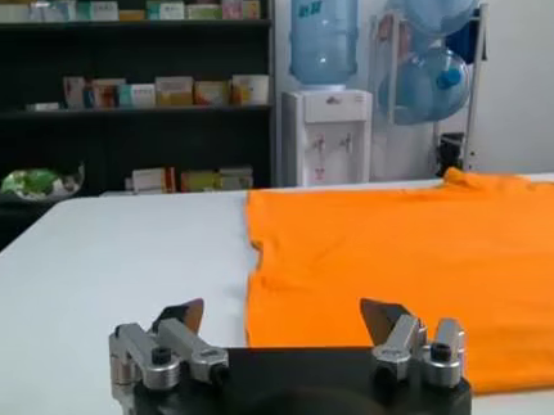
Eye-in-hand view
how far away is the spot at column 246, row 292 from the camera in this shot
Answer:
0.39 meters
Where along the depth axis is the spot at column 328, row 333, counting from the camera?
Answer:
0.33 meters
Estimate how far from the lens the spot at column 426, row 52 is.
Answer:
1.67 meters
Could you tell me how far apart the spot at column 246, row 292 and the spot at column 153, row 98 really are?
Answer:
1.51 meters
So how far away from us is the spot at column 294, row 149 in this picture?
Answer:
1.64 meters
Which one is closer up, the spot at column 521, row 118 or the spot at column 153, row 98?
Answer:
the spot at column 153, row 98
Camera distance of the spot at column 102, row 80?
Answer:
1.74 meters
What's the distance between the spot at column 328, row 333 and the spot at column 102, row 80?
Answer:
1.73 meters
